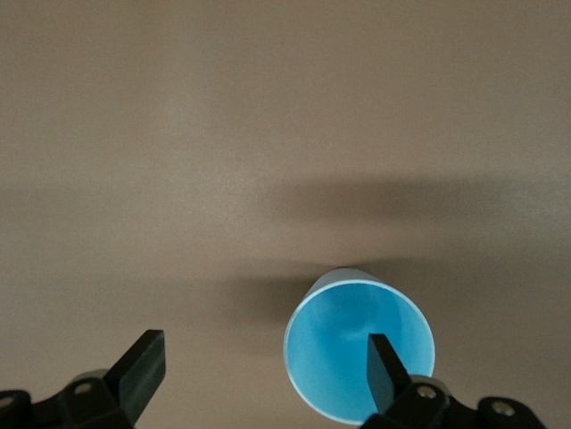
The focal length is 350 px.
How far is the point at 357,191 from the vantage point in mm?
254

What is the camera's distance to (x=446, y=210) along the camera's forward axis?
0.818 ft

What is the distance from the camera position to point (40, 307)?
282 millimetres

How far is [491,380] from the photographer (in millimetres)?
254

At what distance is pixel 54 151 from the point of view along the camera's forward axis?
10.75 inches

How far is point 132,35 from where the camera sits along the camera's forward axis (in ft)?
0.861

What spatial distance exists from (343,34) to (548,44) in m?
0.140

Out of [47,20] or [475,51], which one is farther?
[47,20]

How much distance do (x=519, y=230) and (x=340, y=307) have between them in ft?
0.460

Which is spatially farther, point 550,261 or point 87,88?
point 87,88

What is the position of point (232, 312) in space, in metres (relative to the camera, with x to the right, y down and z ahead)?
(-0.043, 0.073, 0.268)

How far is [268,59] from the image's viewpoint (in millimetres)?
254

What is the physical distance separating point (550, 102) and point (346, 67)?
144 mm

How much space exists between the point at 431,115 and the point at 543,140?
0.080 m

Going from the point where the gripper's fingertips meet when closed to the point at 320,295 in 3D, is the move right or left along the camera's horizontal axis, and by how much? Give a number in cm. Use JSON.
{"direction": "right", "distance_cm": 3.5}

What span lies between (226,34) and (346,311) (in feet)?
0.738

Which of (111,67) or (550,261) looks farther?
(111,67)

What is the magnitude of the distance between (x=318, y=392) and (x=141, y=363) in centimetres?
10.6

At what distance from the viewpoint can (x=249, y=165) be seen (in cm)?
26.0

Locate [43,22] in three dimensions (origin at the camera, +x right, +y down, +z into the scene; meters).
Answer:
(-0.191, -0.152, 0.268)

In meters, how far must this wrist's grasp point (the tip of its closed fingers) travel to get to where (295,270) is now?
0.101

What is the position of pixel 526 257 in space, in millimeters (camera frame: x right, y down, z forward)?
(171, 28, 246)

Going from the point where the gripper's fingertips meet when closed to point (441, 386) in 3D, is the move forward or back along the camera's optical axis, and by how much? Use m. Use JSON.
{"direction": "back", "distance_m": 0.057}

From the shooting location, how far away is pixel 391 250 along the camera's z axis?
0.255 m

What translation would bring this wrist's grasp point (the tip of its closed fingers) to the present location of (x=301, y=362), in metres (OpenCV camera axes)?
(0.018, 0.022, 0.038)
